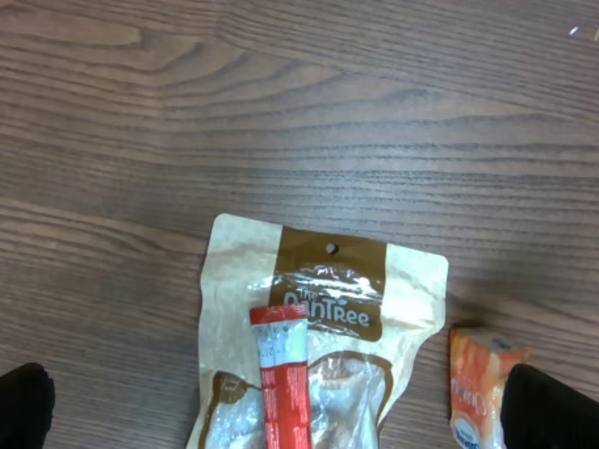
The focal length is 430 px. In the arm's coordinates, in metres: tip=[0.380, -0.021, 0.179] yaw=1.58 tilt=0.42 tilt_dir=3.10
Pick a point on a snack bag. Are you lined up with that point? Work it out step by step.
Snack bag: at (365, 282)
Going straight down, the gripper lands at: (263, 283)
Gap right in the picture ≈ 0.063 m
Gap up in the picture ≈ 0.000 m
Picture right, in the arm's axes = (cos(yaw), sin(yaw)) = (cos(1.58), sin(1.58)) = (-0.009, 1.000)
Picture up, in the arm's axes = (-sin(yaw), cos(yaw)) = (-1.000, -0.009)
Move = gap right × picture right + gap up × picture up = 0.063 × (-0.009, 1.000) + 0.000 × (-1.000, -0.009) = (-0.001, 0.063) m
Target = tip + move = (0.380, -0.021) + (-0.001, 0.063) = (0.379, 0.042) m
Distance to move = √((-0.001)² + 0.063²) = 0.063 m
Lined up (within 0.02 m)? 0.063 ≥ 0.02, so no
